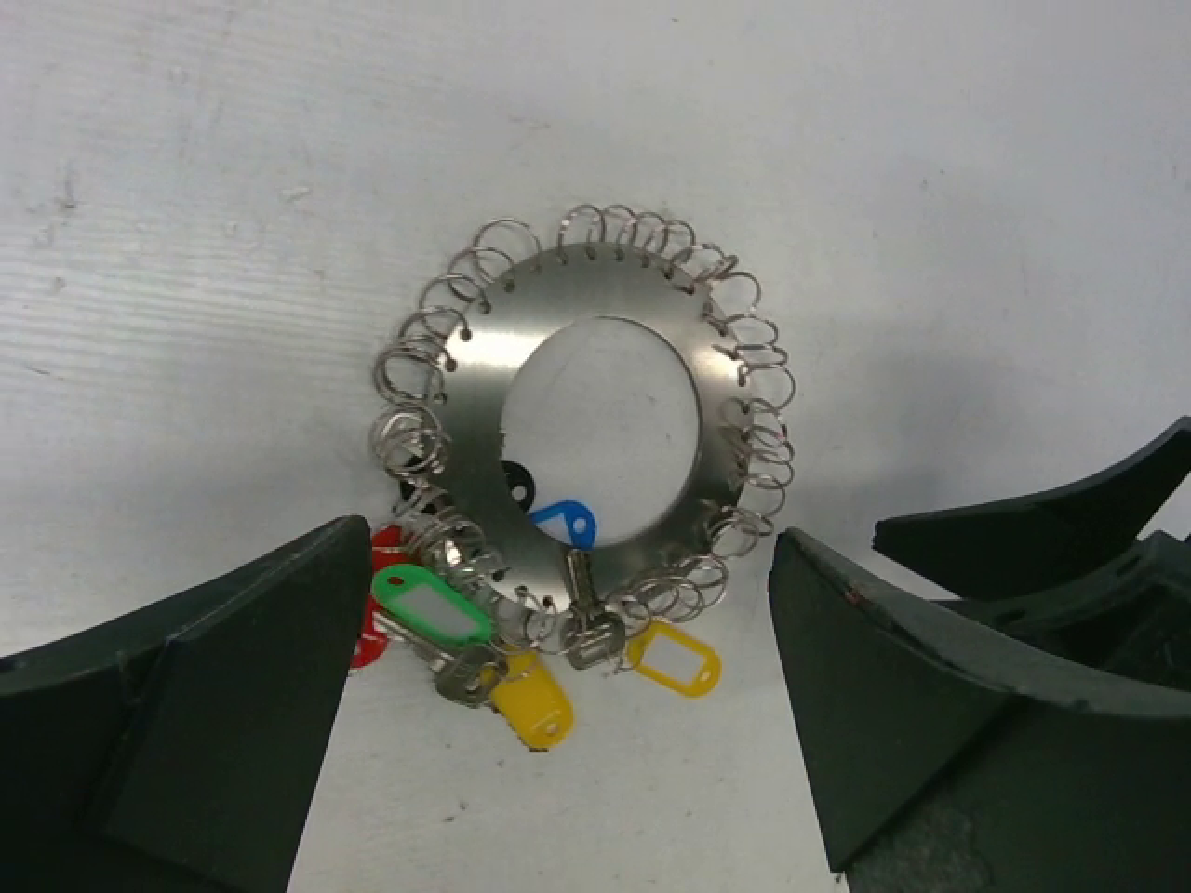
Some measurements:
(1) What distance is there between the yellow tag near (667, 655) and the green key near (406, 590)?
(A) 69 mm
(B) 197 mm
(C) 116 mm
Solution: (C)
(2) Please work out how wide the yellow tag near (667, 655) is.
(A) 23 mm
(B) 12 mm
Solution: (A)
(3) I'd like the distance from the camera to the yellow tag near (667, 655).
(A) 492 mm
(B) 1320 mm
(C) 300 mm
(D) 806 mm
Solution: (C)
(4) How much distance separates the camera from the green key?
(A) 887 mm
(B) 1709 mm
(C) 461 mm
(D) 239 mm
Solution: (D)
